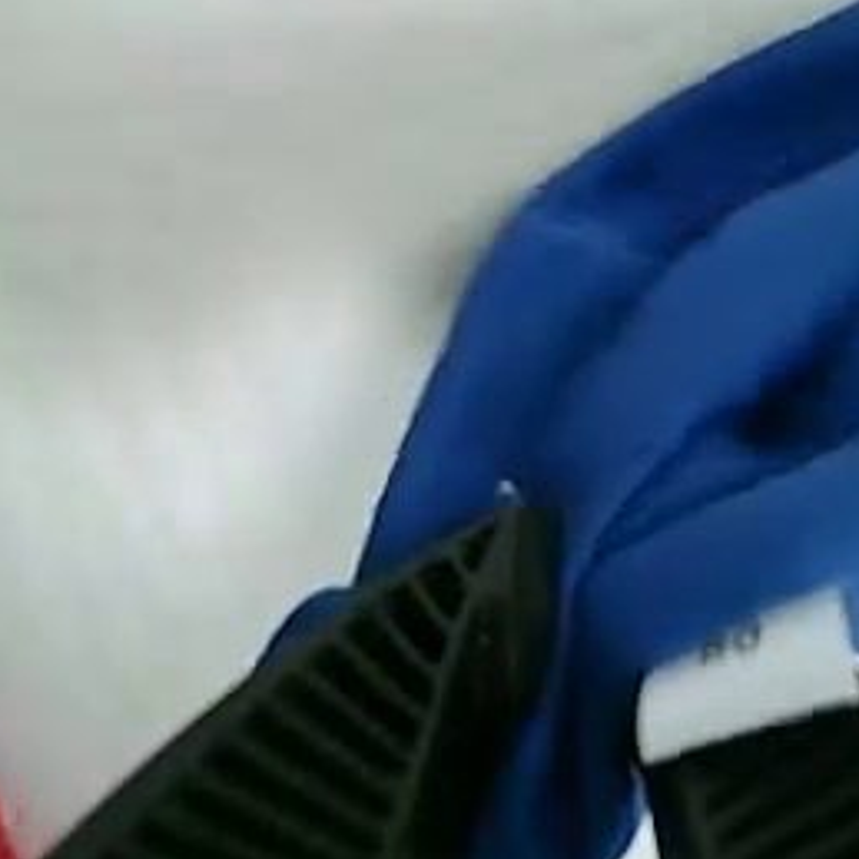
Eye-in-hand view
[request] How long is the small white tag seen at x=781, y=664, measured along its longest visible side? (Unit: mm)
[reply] 16mm
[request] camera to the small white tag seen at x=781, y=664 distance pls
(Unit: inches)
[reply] 4.2in
